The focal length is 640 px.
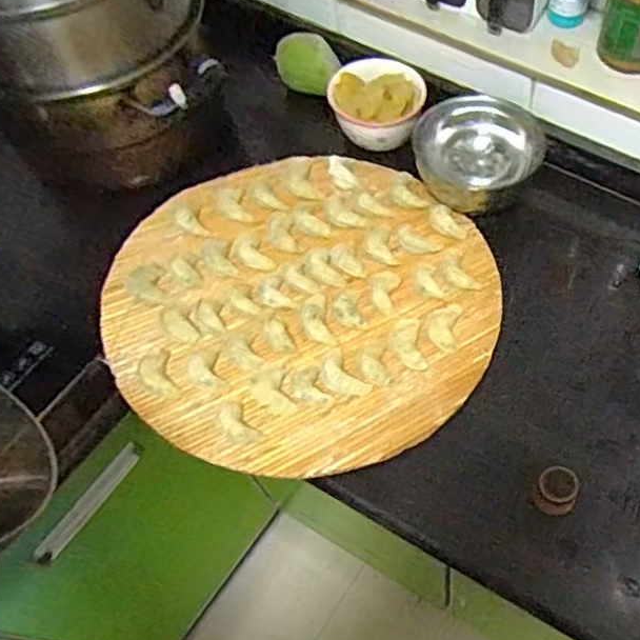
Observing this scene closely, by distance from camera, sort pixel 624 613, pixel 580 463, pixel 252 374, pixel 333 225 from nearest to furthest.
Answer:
pixel 624 613 → pixel 580 463 → pixel 252 374 → pixel 333 225

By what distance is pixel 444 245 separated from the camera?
77.6cm

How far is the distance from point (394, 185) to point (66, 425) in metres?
0.460

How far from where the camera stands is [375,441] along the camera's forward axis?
65.5 cm

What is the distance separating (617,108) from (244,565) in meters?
1.097

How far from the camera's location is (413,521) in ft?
2.028

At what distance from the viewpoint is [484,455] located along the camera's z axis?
635mm

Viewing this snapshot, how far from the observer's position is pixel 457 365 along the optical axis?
2.243 ft

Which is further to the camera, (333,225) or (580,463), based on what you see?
(333,225)

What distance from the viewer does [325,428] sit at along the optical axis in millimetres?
671

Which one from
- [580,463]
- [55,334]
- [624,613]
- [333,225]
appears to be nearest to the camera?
[624,613]

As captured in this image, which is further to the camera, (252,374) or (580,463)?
(252,374)

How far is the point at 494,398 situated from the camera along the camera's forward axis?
66.0 cm

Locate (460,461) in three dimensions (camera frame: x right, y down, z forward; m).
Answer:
(0.147, 0.148, 0.637)

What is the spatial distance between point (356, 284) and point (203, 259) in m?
0.179

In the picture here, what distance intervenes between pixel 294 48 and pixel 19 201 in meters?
0.396

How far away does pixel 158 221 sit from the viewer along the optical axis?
84.6 cm

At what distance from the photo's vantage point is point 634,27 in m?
0.715

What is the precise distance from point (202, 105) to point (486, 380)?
1.661 ft

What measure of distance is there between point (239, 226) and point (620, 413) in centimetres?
49.7

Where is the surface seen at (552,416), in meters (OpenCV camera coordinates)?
(0.249, 0.104, 0.645)

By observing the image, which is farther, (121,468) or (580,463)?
(121,468)

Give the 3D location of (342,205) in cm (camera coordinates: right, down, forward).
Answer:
(3.7, -13.4, 83.0)
